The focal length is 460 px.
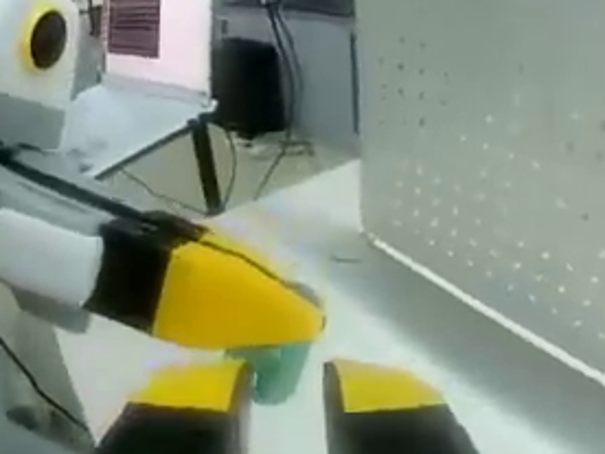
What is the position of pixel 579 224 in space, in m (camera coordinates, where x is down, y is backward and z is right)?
(0.007, -0.327, 0.223)

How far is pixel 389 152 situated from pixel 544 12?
23.4 centimetres

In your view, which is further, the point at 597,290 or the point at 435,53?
the point at 435,53

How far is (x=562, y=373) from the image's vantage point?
374 mm

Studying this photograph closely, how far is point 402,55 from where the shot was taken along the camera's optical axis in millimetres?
410

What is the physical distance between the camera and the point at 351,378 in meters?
0.110

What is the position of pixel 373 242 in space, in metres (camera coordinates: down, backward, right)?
(0.020, -0.572, 0.088)

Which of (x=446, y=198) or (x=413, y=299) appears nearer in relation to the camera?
(x=446, y=198)

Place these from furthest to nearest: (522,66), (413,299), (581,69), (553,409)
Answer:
(413,299)
(553,409)
(522,66)
(581,69)

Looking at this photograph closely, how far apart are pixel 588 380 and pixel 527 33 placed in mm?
314

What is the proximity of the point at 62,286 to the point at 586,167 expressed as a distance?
0.342 m

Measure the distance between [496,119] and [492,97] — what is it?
1.9 cm

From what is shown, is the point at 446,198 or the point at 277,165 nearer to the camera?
the point at 446,198

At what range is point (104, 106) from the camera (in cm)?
74.6

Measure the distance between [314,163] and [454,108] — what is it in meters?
2.150

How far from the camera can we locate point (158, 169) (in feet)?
8.258

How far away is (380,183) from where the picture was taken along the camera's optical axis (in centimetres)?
51.7

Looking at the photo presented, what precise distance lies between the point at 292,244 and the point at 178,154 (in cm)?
224.1

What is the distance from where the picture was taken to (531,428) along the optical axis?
1.100 feet

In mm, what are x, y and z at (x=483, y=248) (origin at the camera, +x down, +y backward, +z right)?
(26, -427, 175)

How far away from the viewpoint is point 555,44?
0.923 ft

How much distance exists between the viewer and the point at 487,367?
15.72 inches

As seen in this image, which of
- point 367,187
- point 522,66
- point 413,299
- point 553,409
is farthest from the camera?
point 367,187
